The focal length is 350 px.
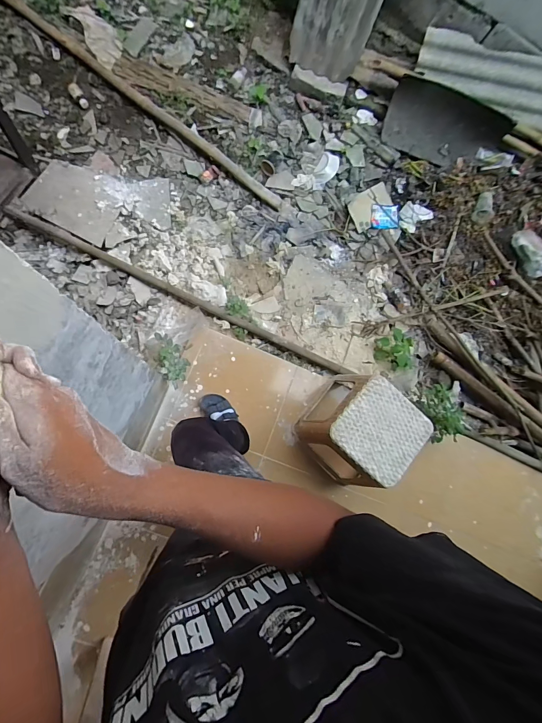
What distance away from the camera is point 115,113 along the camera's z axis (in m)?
1.522

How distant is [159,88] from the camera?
152.6 centimetres

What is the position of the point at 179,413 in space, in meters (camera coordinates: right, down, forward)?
(-0.350, 0.197, 1.328)

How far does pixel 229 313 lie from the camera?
144.7 cm

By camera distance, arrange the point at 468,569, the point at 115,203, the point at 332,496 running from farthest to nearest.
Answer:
the point at 115,203 > the point at 332,496 > the point at 468,569

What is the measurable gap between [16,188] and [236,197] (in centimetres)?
87.3

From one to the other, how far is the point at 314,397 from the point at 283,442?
0.718 ft

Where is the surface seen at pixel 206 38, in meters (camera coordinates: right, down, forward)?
(-0.291, -1.454, 1.567)

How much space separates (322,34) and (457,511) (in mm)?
2068

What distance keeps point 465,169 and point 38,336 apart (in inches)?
71.18

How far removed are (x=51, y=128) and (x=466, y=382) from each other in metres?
2.068

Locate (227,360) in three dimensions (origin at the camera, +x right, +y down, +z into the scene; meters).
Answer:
(-0.175, -0.005, 1.394)

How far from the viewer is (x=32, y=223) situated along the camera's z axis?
140.3cm

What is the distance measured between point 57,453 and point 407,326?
1515 millimetres

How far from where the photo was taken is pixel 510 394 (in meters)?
1.509

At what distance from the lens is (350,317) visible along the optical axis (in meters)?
1.510

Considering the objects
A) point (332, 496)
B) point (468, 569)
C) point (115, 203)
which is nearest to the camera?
point (468, 569)

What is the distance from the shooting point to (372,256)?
154.5cm

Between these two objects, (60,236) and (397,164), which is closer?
(60,236)

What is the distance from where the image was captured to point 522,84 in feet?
4.586

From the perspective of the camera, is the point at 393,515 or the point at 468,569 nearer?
the point at 468,569

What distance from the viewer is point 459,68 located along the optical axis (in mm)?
1414
